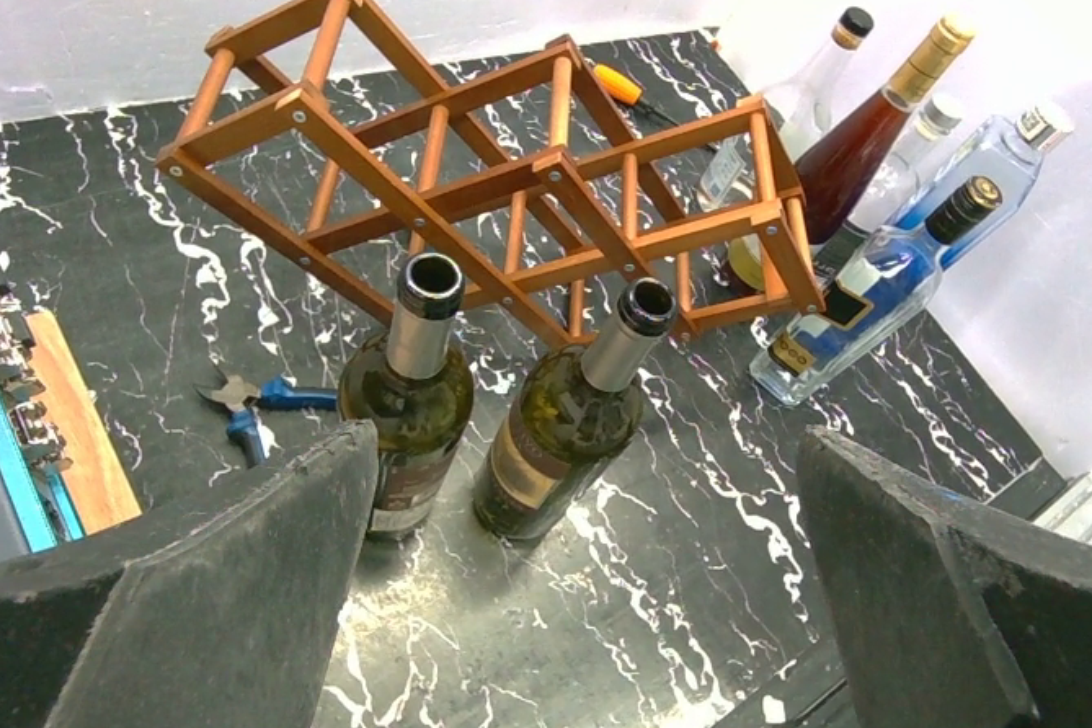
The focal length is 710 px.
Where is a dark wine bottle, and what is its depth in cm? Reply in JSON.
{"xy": [839, 164], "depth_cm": 61.6}
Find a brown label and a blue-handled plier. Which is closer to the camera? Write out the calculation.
Brown label: pixel (532, 470), depth: about 43.4 cm
Blue-handled plier: pixel (239, 394), depth: about 52.4 cm
Compare the depths: 43.4 < 52.4
Closer to the camera: brown label
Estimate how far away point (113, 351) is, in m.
0.526
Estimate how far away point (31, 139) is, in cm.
59.1
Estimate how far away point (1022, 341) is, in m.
0.800
